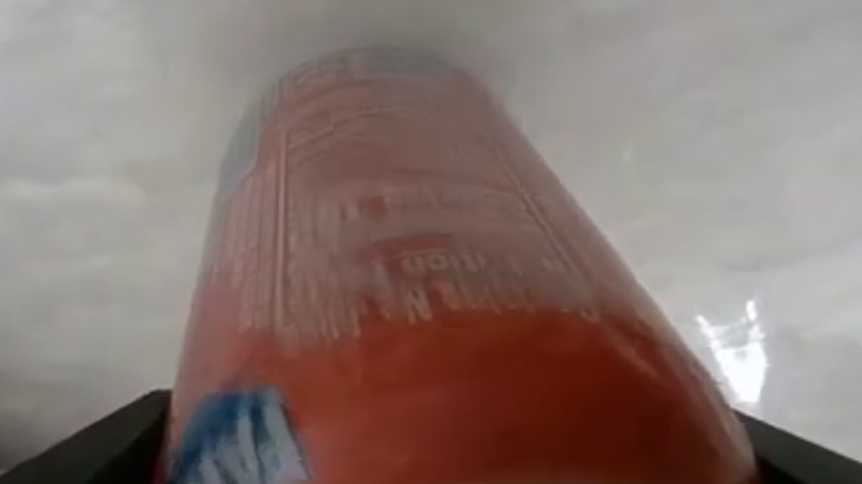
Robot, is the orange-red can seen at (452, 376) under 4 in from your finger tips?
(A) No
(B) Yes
B
